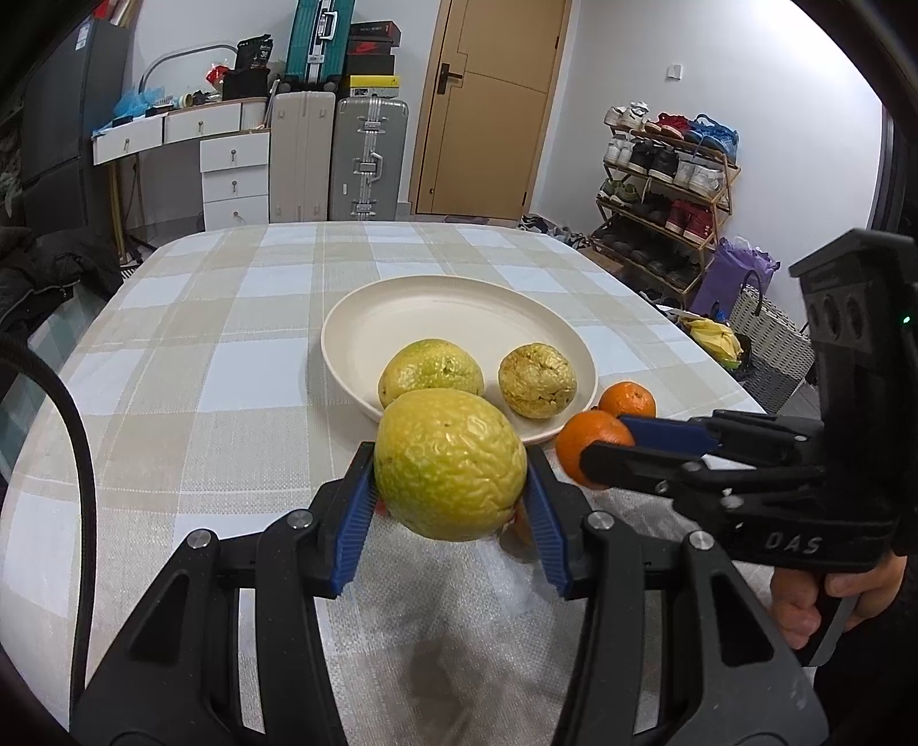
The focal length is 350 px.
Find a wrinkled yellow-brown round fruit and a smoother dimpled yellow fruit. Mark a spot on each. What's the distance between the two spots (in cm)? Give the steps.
Wrinkled yellow-brown round fruit: pixel (447, 459), depth ≈ 9.6 cm
Smoother dimpled yellow fruit: pixel (428, 364), depth ≈ 20.4 cm
Difference in the image plane ≈ 2.8 cm
Depth difference = 20.4 − 9.6 = 10.8 cm
Distance = √(difference in the image plane² + depth difference²) = √(2.8² + 10.8²) = 11.2 cm
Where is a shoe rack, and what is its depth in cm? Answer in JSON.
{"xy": [722, 203], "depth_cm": 124.7}
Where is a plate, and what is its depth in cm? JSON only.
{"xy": [489, 319], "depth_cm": 36.6}
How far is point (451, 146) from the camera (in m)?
2.203
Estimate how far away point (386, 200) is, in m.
1.830
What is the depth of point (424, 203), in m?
2.431
